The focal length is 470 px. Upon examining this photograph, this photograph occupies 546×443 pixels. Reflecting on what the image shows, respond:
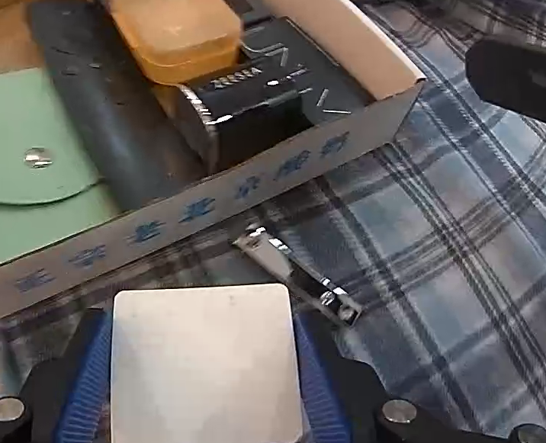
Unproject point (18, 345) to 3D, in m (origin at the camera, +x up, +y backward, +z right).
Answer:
(-0.042, -0.135, -0.083)

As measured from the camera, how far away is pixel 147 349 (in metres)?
0.114

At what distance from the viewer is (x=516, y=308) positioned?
0.170 metres

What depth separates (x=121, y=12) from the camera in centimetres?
17.0

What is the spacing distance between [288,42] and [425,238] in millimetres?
104

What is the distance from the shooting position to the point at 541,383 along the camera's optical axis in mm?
155

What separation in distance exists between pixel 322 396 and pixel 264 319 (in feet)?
0.110

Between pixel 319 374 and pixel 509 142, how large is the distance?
0.594 feet

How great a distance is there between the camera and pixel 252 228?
0.564ft

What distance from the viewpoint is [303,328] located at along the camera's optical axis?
113 millimetres

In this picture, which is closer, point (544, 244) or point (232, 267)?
point (232, 267)

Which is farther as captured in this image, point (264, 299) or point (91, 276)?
point (91, 276)

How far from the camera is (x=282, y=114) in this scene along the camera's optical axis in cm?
17.4

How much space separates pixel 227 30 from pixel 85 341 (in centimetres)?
12.9

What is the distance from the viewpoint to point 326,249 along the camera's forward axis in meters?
0.173

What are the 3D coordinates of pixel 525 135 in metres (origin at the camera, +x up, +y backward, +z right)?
(0.043, -0.223, 0.137)

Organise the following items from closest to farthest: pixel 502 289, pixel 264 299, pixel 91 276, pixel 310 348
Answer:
pixel 310 348, pixel 264 299, pixel 91 276, pixel 502 289

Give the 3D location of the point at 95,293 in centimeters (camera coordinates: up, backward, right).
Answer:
(-2.5, -15.0, -5.9)

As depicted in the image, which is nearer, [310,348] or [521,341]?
[310,348]

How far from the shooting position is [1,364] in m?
0.130

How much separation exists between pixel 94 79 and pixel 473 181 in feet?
0.557

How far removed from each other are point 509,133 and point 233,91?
151mm

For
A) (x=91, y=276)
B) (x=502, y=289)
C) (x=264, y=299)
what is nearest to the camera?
(x=264, y=299)
